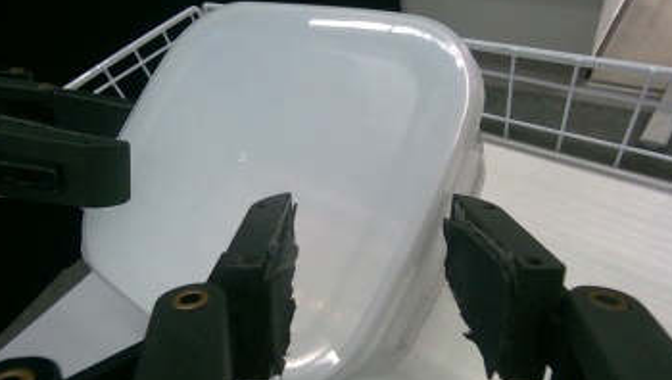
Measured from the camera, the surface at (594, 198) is 18cm away.
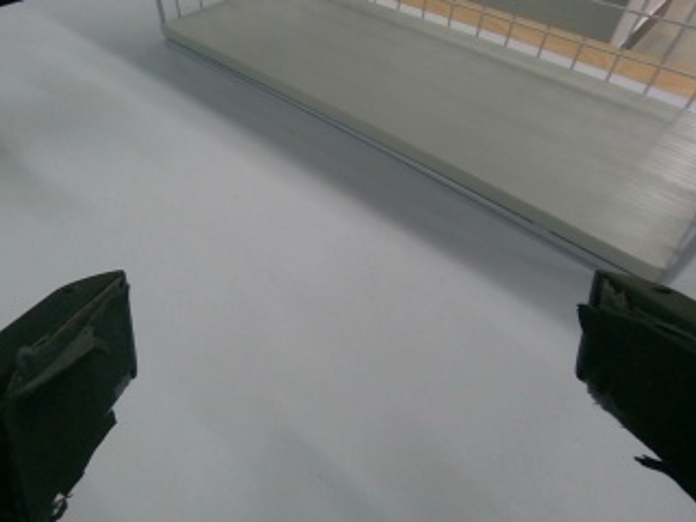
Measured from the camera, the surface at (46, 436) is 6cm away.
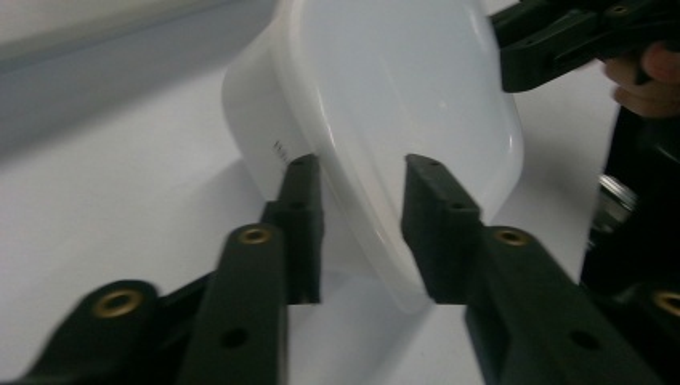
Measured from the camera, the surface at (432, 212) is 8cm away.
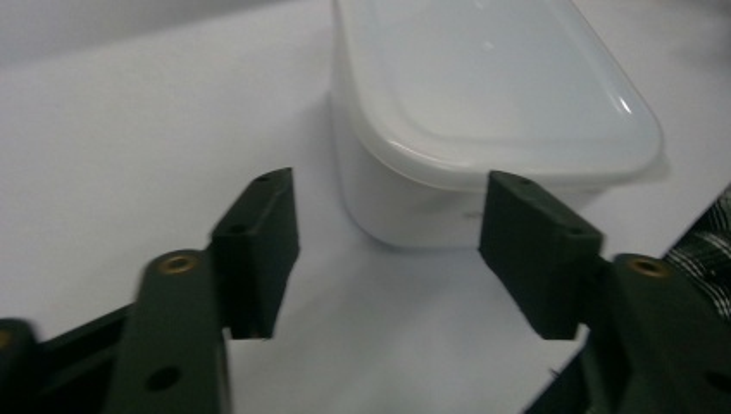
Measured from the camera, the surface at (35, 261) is 14cm away.
